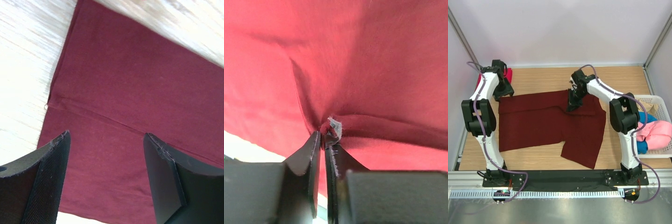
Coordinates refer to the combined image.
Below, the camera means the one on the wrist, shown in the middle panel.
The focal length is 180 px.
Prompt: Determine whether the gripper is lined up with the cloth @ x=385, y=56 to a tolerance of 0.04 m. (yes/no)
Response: no

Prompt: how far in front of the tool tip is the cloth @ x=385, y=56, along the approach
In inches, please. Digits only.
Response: 1.4

